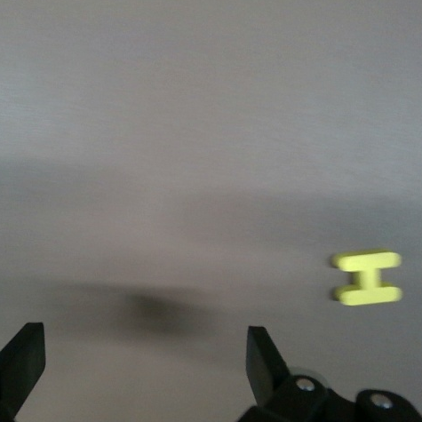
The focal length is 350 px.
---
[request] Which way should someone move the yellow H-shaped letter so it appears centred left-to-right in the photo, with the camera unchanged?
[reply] left
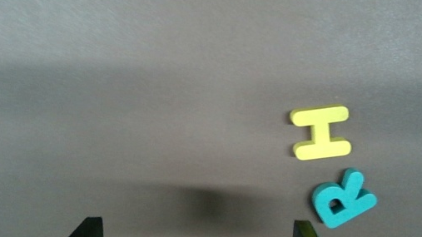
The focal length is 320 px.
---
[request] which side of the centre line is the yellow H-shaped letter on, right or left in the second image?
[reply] right
